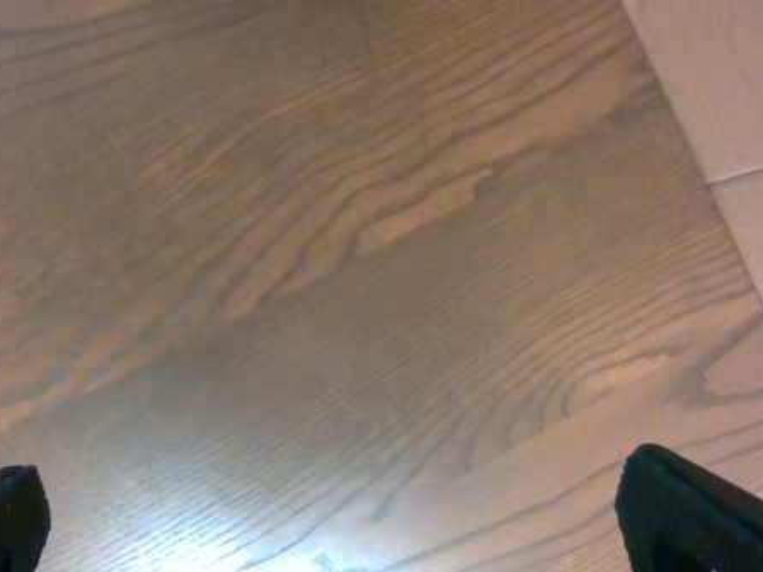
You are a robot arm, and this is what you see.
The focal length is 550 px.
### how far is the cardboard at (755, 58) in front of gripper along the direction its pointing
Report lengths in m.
Approximately 0.332 m.

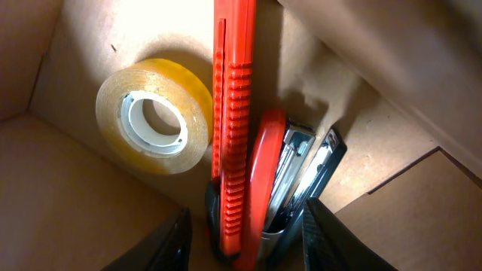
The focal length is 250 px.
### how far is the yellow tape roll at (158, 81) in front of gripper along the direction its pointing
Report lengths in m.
Approximately 0.035 m.

